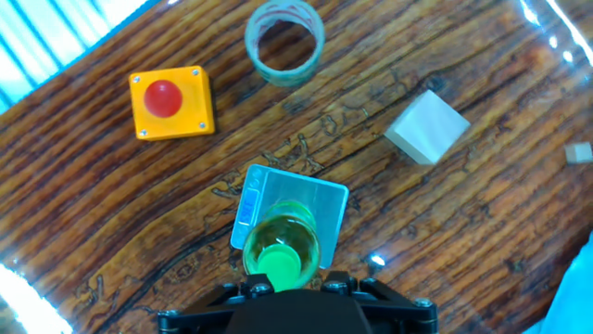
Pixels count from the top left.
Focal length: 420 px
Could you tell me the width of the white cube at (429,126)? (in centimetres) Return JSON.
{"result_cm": 6.2}
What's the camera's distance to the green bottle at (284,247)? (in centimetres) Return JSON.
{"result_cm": 30.0}
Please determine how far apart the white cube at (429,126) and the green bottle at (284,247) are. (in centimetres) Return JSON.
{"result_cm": 24.5}
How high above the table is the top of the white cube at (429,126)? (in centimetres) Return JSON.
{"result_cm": 6.1}
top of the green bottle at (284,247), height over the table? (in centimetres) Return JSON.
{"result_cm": 23.0}
